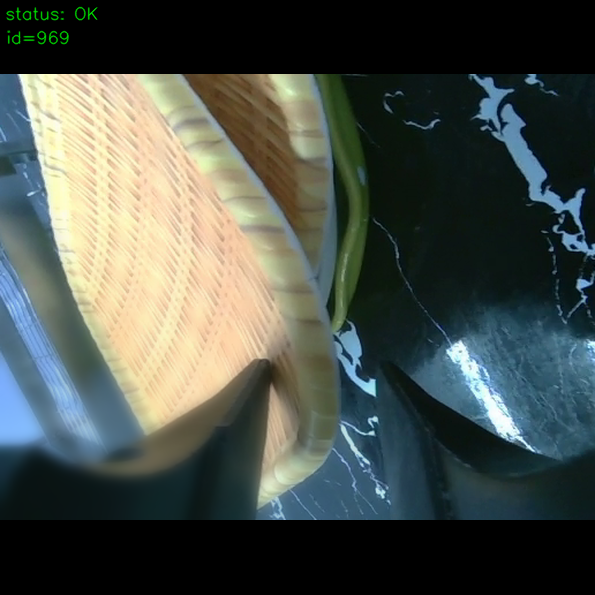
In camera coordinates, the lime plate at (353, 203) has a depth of 16.4 cm.
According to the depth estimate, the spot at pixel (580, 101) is 11.3 cm from the camera.
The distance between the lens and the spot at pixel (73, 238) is 27.6 cm.
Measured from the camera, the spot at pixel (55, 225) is 28.1 cm away.
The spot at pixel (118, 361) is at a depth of 27.0 cm.
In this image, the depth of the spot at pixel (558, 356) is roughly 14.2 cm.
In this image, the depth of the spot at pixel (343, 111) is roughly 15.9 cm.
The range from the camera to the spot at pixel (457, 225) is 15.3 cm.
